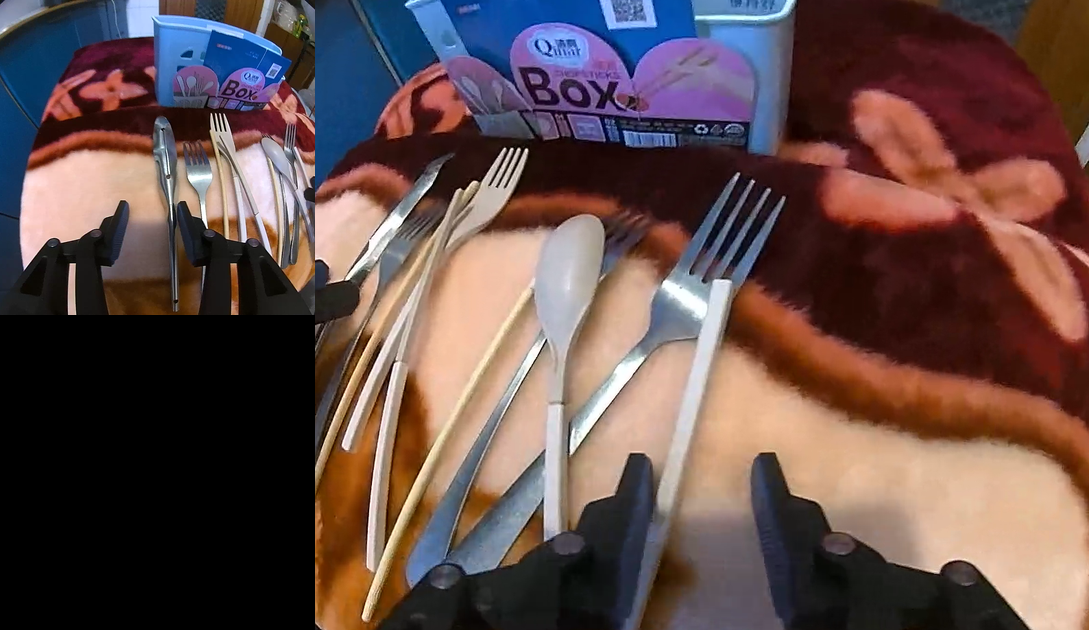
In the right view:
Query: Who's farther from the camera here, the white-handled fork @ column 482, row 209 or the blue utensil box @ column 630, row 41? Answer in a sentence.
Result: Ranking the white-handled fork @ column 482, row 209 and the blue utensil box @ column 630, row 41 by depth, the farther comes out as the white-handled fork.
Query: Who's farther from the camera here, the surface at column 443, row 91 or the surface at column 696, row 24? Answer in a sentence.
Result: Ranking the surface at column 443, row 91 and the surface at column 696, row 24 by depth, the farther comes out as the surface at column 443, row 91.
Query: Who's farther from the camera here, the surface at column 554, row 130 or the surface at column 934, row 465? Answer in a sentence.
Result: Ranking the surface at column 554, row 130 and the surface at column 934, row 465 by depth, the farther comes out as the surface at column 554, row 130.
Query: Tell me how far into the scene the grey spoon @ column 569, row 274 sits, measured from the camera. A rough figure will do. Answer in a sentence.
Result: Measured from the camera, the grey spoon @ column 569, row 274 is 146 mm away.
Query: Tell me the distance from the viewpoint to the surface at column 785, row 343. A rough figure will do. Answer in a sentence.
Result: Along the camera's viewing axis, the surface at column 785, row 343 is 139 mm out.
